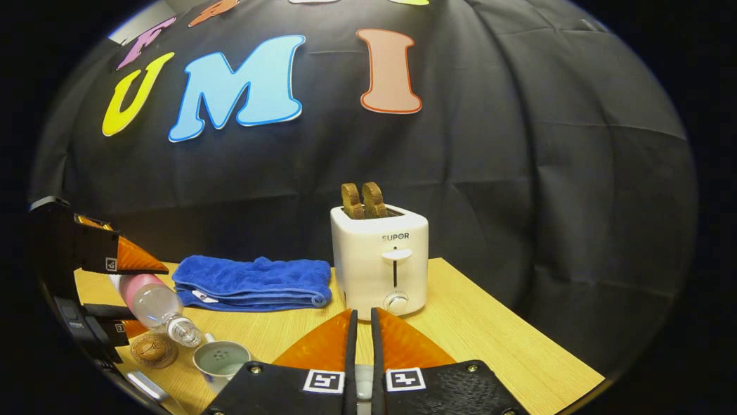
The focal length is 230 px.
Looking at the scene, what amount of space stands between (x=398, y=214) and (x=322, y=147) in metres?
0.247

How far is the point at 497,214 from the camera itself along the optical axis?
0.489 meters

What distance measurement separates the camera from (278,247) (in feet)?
1.603

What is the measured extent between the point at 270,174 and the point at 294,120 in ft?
0.472

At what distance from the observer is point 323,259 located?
0.516 meters

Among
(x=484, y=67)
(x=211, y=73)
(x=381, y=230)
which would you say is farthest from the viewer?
(x=484, y=67)

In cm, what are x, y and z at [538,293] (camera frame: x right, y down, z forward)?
(41.0, 22.8, 39.0)

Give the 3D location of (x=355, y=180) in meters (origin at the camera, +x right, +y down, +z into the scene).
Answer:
(-0.028, -0.069, 0.504)

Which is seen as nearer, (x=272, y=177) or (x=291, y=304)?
(x=291, y=304)

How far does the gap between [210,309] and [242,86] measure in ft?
1.776

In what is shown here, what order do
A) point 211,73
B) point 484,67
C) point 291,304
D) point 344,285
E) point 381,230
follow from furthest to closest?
point 484,67 → point 211,73 → point 291,304 → point 344,285 → point 381,230

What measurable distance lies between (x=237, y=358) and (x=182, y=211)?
457mm

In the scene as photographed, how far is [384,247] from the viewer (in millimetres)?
268

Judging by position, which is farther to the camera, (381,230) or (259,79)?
(259,79)

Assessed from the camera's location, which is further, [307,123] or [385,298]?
[307,123]

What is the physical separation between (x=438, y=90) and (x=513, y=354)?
2.135 feet

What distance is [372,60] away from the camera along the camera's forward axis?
465 millimetres

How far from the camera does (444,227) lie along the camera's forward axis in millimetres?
552

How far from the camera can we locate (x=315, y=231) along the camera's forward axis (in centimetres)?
50.2

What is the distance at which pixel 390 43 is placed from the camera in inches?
18.39

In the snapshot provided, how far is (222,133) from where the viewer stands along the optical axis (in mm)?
413

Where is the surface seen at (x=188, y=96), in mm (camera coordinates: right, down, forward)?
(-456, -330, 370)

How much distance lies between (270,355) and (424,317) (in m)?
0.221
